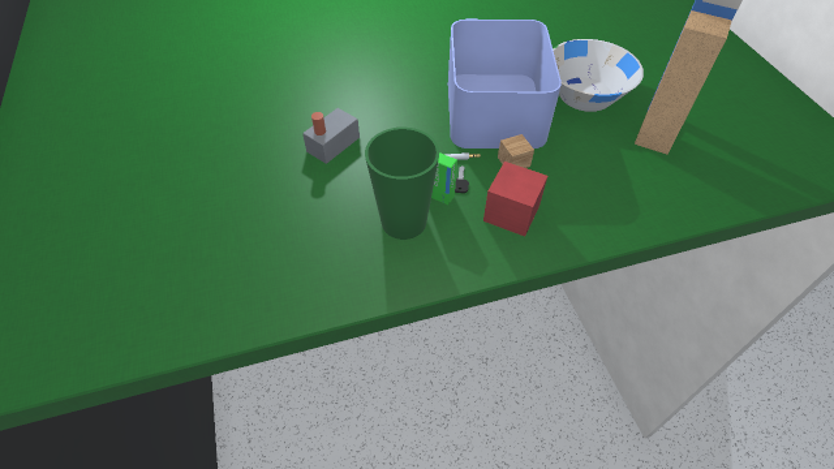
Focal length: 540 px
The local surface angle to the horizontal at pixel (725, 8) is 78 deg.
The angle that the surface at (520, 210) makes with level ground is 89 deg.
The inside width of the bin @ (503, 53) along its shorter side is 119 mm.
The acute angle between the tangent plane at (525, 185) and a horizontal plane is 0 deg.
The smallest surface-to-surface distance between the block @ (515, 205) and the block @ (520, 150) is 33 mm.
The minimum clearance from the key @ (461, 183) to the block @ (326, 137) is 136 mm.
